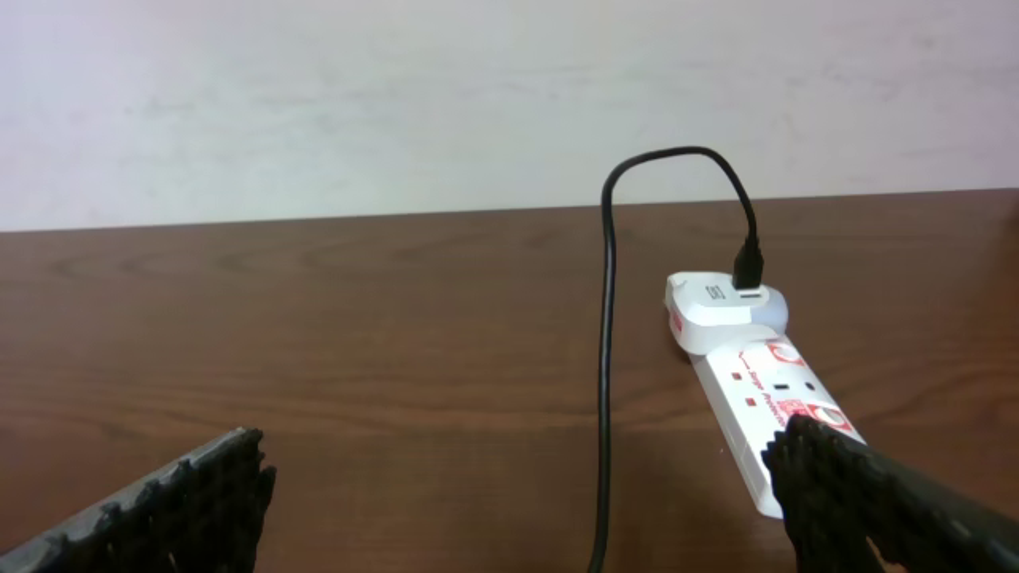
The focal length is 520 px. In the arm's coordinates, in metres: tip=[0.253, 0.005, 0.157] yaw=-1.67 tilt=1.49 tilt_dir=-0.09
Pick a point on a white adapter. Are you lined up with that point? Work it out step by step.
White adapter: at (720, 303)
Where the gripper would land if lowered vertically: below the picture
Gap right in the picture: about 0.128 m
Gap up in the picture: about 0.213 m
Picture right, in the arm's axes = (cos(yaw), sin(yaw)) = (cos(-1.67), sin(-1.67)) = (-0.099, -0.995)
Picture up, in the arm's axes = (-sin(yaw), cos(yaw)) = (0.995, -0.099)
Move = gap right * picture right + gap up * picture up = 0.128 * (-0.099, -0.995) + 0.213 * (0.995, -0.099) = (0.199, -0.148) m
Goal = tip + move = (0.253, 0.005) + (0.199, -0.148) = (0.452, -0.143) m
Distance to move = sqrt(0.199^2 + (-0.148)^2) = 0.248 m
Lined up (within 0.02 m)? 0.248 >= 0.02, so no
